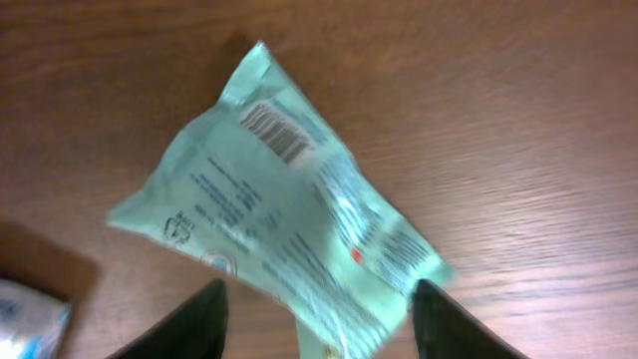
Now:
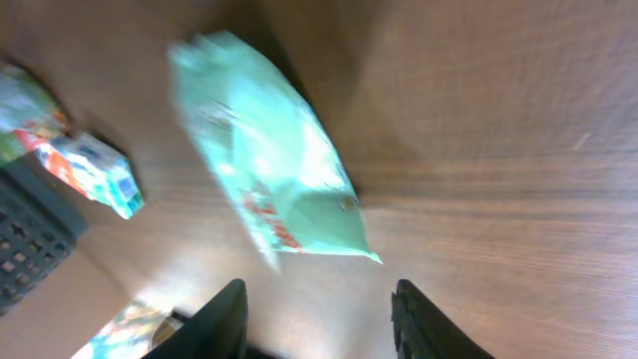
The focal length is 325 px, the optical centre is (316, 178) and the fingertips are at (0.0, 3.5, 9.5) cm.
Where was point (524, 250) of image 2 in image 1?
out of view
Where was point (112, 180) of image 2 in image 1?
[32, 354]
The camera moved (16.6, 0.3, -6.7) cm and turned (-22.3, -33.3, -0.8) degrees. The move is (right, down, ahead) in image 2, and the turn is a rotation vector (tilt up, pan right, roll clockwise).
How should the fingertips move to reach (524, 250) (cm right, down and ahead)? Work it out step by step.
Same point in image 1: out of view, so can't triangulate
Estimated depth ≈ 12.9 cm
Right of the camera ≈ 8.4 cm
Down from the camera ≈ 2.9 cm
Offset = (right, down, depth) − fingertips = (8.4, 2.9, 12.9) − (0.0, 3.5, 9.5) = (8.4, -0.6, 3.4) cm
Would closing now pinch that exact spot? no
